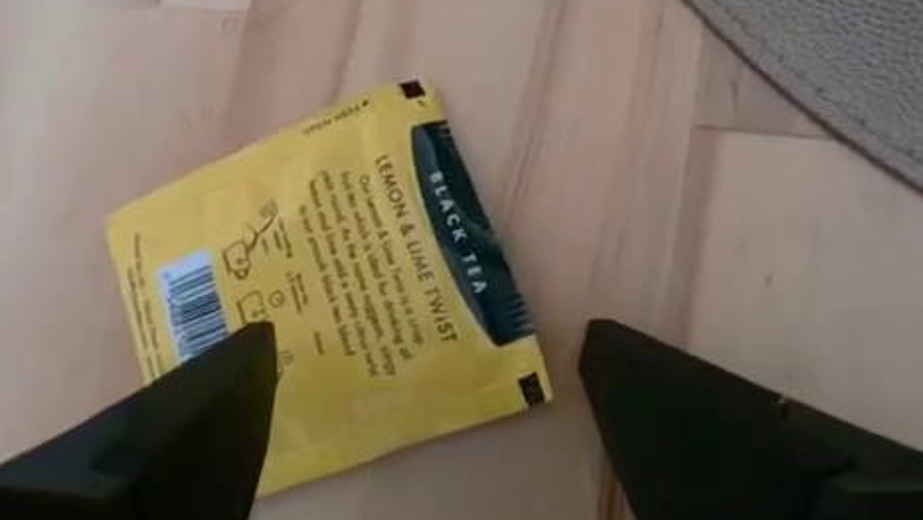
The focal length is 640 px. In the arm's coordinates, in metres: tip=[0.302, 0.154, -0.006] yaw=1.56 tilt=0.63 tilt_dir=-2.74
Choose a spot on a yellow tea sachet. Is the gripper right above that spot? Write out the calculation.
Yellow tea sachet: pixel (325, 283)
Spot straight below the gripper: (439, 354)
Offset right in the image ~ -0.020 m
Offset up in the image ~ 0.013 m
Image right, in the arm's axes = (cos(yaw), sin(yaw)) = (cos(1.56), sin(1.56)) = (0.011, 1.000)
Image up, in the arm's axes = (-sin(yaw), cos(yaw)) = (-1.000, 0.011)
Move = offset right * image right + offset up * image up = -0.020 * (0.011, 1.000) + 0.013 * (-1.000, 0.011) = (-0.013, -0.020) m
Goal = tip + move = (0.302, 0.154) + (-0.013, -0.020) = (0.289, 0.134) m
Distance to move = sqrt((-0.013)**2 + (-0.020)**2) = 0.024 m
Lined up (within 0.02 m)? 0.024 >= 0.02, so no
